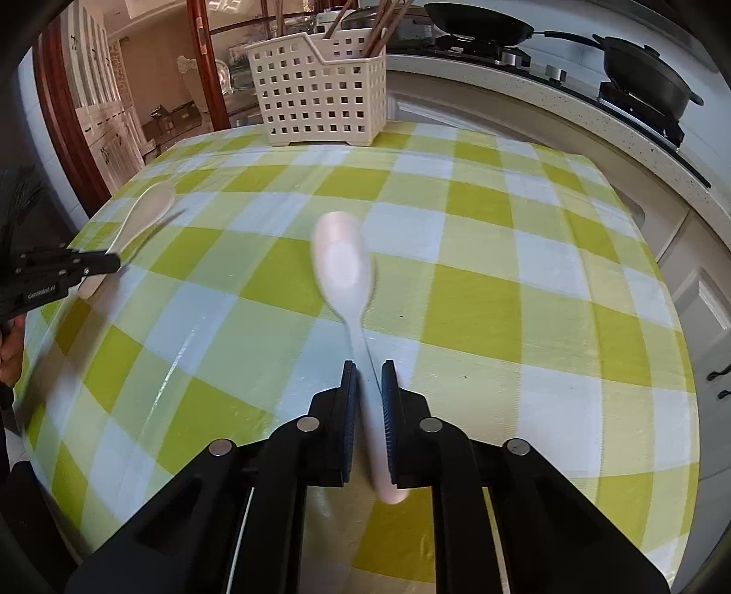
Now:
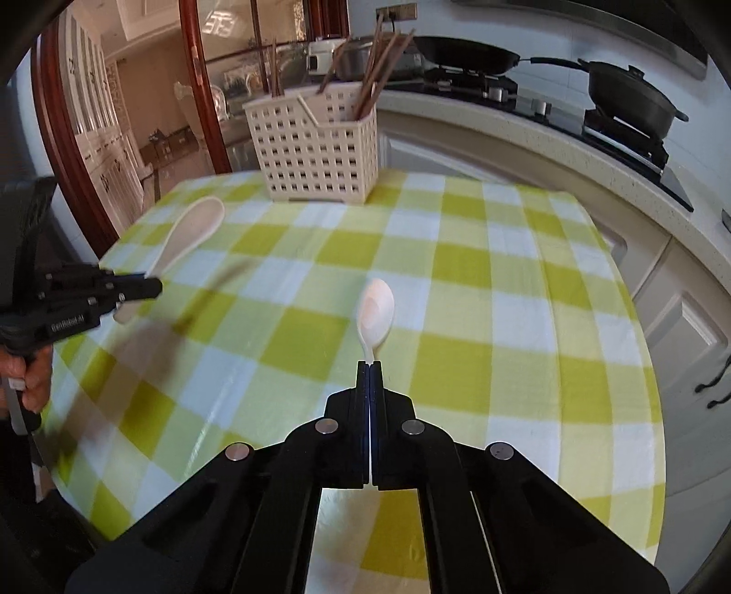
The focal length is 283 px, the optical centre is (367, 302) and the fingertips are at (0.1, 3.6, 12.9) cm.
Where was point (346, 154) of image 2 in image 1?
[352, 92]
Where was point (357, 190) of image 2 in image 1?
[363, 130]
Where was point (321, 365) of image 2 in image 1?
[313, 298]
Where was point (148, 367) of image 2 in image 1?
[121, 310]
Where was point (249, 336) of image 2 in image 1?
[231, 269]
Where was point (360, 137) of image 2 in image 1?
[368, 74]
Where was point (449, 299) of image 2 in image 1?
[467, 232]
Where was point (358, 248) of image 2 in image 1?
[363, 182]
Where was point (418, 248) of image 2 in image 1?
[429, 185]
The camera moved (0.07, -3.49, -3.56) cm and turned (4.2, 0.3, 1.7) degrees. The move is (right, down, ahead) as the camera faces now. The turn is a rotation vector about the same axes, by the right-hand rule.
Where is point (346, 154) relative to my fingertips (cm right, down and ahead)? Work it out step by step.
In image 1: (352, 92)
Lens distortion: too large to triangulate
Depth ~ 28.4 cm
Right of the camera ~ -2.4 cm
Down from the camera ~ -16.6 cm
Offset = (right, down, depth) - fingertips = (-2.4, -16.6, 28.4) - (0.1, 3.6, 12.9) = (-2.5, -20.2, 15.5) cm
Between the fingers? no
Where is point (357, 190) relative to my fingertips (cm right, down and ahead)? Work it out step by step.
In image 1: (363, 130)
Lens distortion: too large to triangulate
Depth ~ 32.3 cm
Right of the camera ~ -1.2 cm
Down from the camera ~ -13.6 cm
Offset = (right, down, depth) - fingertips = (-1.2, -13.6, 32.3) - (0.1, 3.6, 12.9) = (-1.3, -17.2, 19.4) cm
Between the fingers? no
